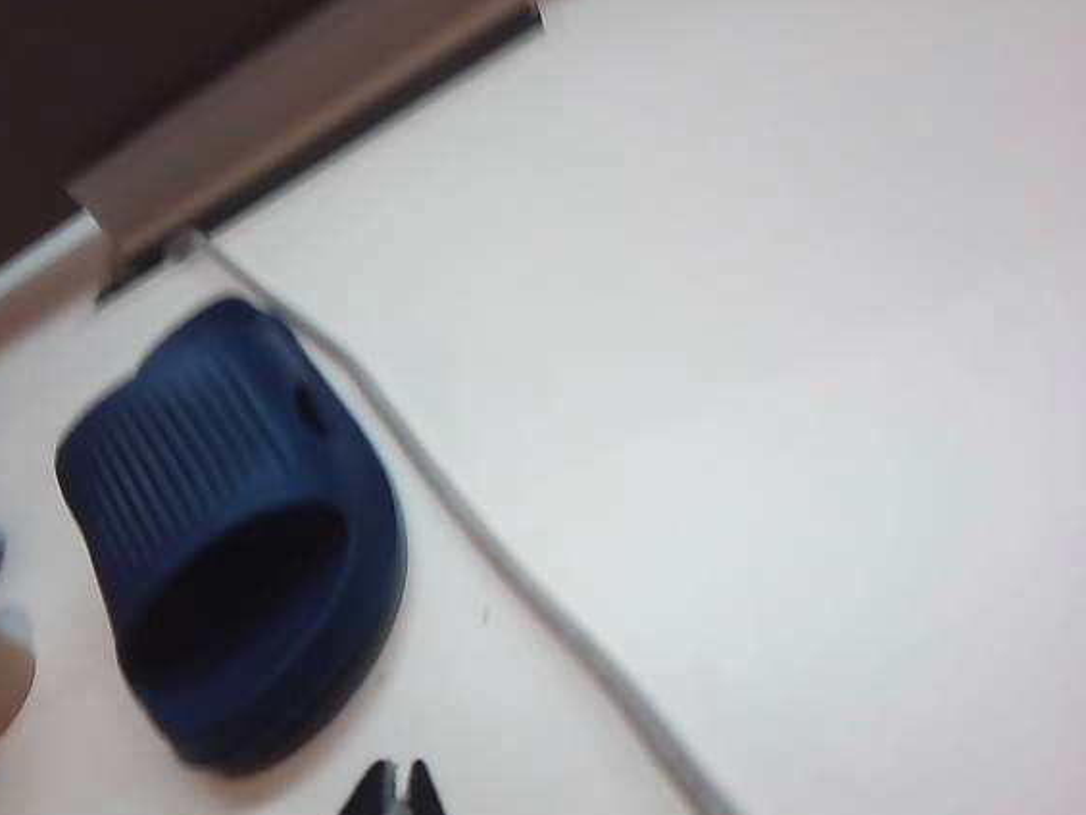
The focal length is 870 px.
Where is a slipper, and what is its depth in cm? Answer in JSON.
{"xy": [229, 496], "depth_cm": 29.9}
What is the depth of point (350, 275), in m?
0.465
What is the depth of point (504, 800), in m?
0.239
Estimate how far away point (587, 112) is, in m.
0.438
